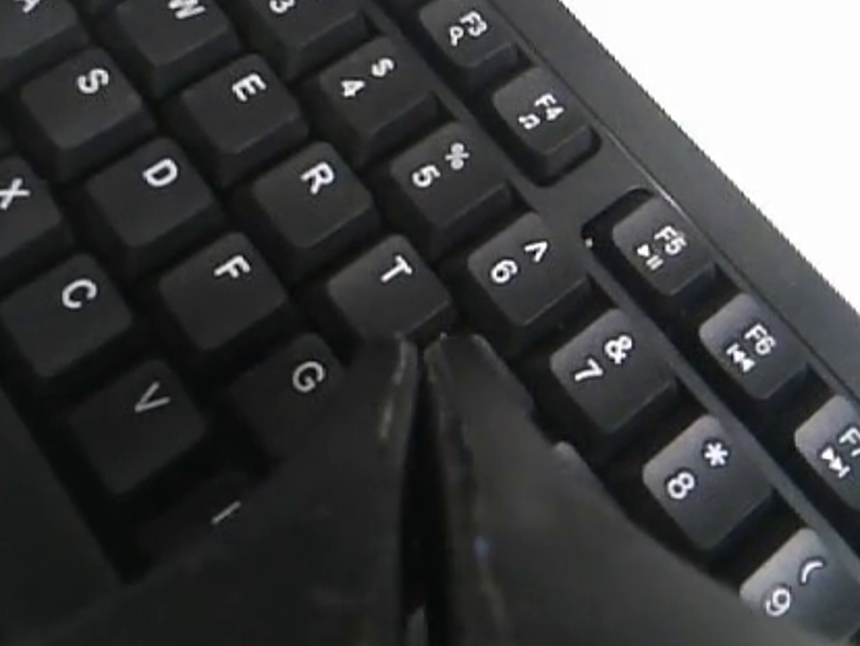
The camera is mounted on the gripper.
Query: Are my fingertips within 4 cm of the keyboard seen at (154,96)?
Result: no
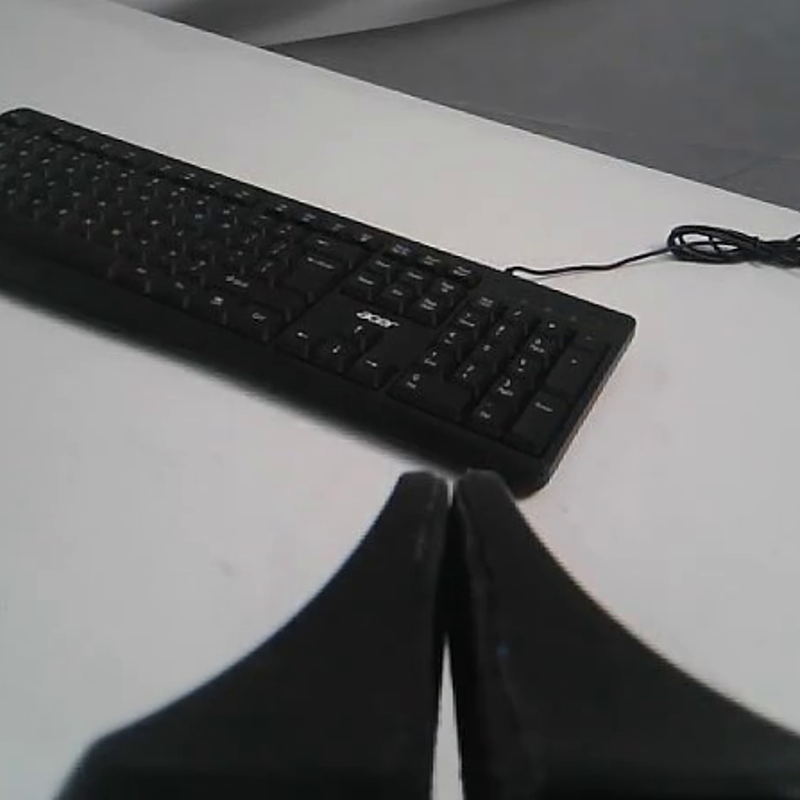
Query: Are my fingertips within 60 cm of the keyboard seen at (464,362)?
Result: yes
